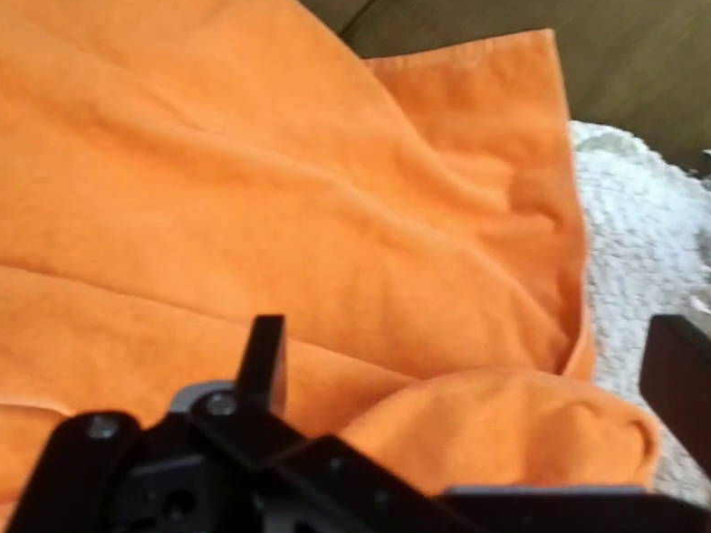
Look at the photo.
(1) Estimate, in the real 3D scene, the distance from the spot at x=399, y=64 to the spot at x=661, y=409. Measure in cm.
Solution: Approx. 55.9cm.
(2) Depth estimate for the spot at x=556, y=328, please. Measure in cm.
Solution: Approx. 59.8cm.
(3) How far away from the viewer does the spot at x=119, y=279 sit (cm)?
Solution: Approx. 46.1cm.
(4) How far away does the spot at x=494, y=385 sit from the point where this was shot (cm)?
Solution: Approx. 49.4cm.
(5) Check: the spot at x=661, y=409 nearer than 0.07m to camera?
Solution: No.
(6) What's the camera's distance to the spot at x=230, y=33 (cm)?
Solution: Approx. 57.7cm.
